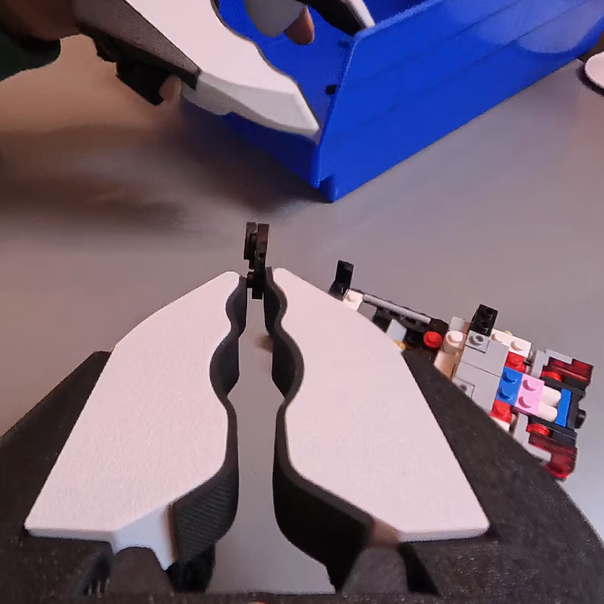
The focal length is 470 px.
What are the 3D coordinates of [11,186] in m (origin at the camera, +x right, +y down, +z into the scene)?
(-0.201, -0.079, 0.303)

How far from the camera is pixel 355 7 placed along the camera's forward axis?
0.209 m

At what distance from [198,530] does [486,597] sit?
0.039 meters

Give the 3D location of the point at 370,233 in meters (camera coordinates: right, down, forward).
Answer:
(0.036, -0.039, 0.274)

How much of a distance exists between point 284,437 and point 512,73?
12.94 inches

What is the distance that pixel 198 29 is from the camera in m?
0.186

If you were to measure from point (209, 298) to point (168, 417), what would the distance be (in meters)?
0.038

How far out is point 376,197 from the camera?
29.2 cm

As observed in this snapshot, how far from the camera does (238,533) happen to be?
178 millimetres

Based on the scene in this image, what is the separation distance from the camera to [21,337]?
0.758ft

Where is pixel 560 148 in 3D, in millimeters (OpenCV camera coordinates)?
(160, -97, 316)

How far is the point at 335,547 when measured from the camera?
0.071 meters

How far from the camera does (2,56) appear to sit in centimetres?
25.5

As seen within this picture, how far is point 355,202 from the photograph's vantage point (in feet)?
0.948

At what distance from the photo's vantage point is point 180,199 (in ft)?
0.964
